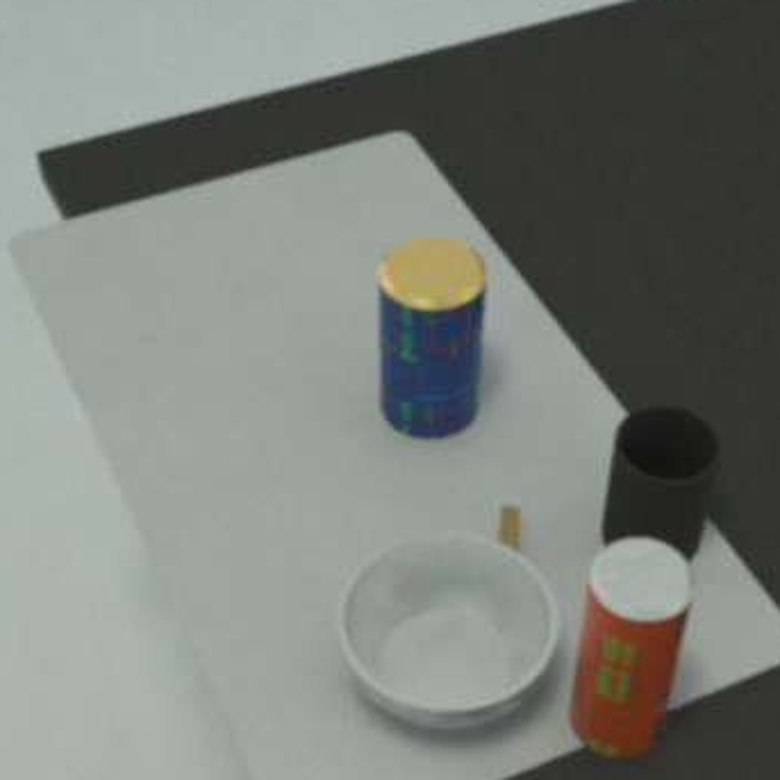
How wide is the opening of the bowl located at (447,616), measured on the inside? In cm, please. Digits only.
11.4
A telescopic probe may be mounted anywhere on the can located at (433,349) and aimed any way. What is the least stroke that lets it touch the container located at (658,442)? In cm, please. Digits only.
11.0
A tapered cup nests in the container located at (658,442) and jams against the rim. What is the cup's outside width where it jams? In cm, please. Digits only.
5.8
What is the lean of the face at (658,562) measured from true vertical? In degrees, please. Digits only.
90
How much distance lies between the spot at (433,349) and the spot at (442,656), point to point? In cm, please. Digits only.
19.0
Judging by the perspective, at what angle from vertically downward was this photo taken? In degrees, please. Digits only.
45
